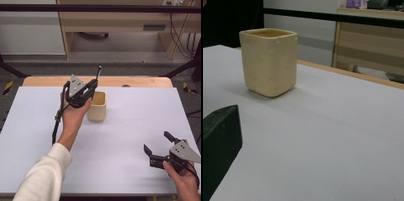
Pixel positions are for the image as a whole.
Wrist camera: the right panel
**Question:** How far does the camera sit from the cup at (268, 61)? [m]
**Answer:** 0.299 metres.

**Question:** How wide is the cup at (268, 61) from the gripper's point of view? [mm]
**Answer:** 97 millimetres.

